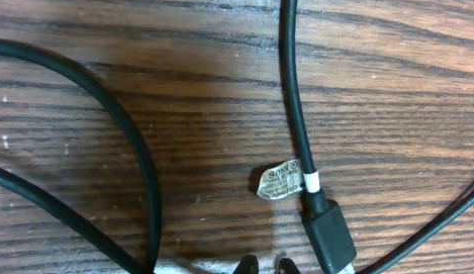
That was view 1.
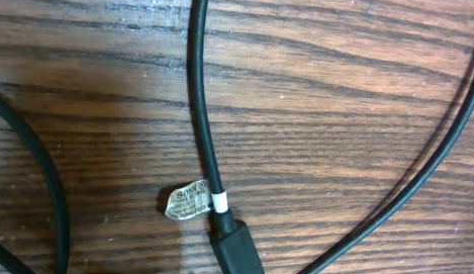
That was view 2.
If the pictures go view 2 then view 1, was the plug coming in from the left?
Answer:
yes
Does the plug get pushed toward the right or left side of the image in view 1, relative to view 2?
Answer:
right
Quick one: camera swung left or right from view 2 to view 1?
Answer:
left
